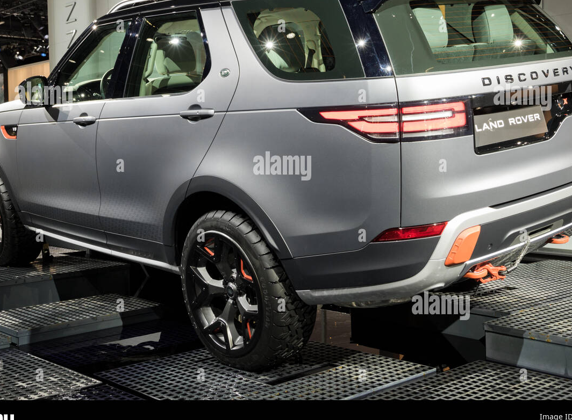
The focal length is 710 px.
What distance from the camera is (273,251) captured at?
297cm

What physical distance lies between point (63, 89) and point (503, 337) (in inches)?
115

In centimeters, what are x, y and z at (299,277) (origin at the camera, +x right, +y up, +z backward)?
(6, -28, -290)

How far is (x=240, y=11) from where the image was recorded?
3134 mm

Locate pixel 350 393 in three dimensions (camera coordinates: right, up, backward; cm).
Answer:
(27, -77, -296)

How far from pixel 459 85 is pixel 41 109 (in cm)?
281

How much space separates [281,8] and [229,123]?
21.5 inches

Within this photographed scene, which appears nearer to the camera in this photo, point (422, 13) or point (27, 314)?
point (422, 13)

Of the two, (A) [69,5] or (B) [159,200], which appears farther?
(A) [69,5]

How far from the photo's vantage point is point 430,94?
260 cm

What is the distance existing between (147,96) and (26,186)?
4.88ft

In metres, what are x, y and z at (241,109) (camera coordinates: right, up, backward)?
(-0.19, 0.43, -2.99)

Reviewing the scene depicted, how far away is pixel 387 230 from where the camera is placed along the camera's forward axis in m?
2.67

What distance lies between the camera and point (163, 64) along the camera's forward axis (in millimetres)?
3609

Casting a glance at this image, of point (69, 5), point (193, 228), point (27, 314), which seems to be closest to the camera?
point (193, 228)

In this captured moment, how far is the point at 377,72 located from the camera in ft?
8.67

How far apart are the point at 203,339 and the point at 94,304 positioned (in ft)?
4.78

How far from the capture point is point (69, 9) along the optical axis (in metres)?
10.3

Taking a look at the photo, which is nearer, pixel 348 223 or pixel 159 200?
pixel 348 223

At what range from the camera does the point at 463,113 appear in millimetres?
2651

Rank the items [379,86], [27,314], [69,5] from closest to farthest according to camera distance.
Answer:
[379,86] < [27,314] < [69,5]

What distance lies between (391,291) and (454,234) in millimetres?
337

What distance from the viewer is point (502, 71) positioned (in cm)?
283
